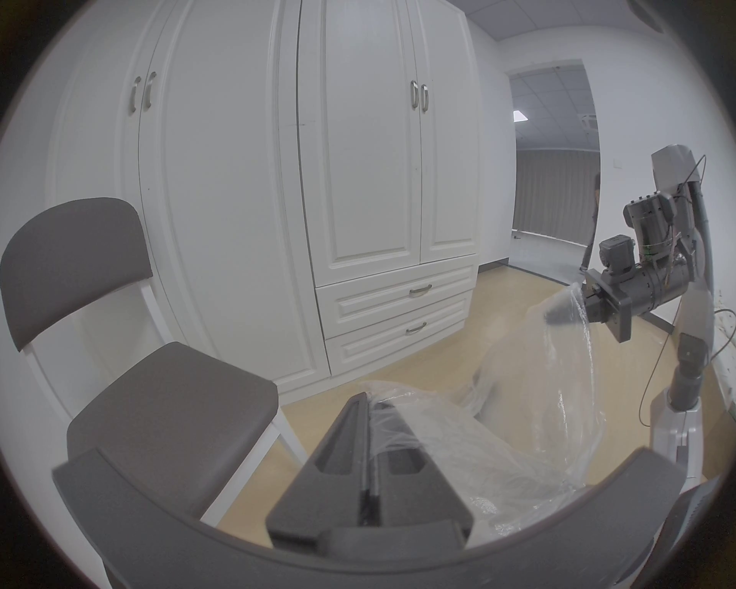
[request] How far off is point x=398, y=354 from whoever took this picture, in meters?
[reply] approx. 0.869 m
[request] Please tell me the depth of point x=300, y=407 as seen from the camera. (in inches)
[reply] approx. 26.6 in
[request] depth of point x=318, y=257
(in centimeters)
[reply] approx. 54.0 cm
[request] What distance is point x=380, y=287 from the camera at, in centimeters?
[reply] approx. 67.2 cm
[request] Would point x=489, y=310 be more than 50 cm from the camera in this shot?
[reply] yes
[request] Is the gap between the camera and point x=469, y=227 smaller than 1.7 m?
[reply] yes
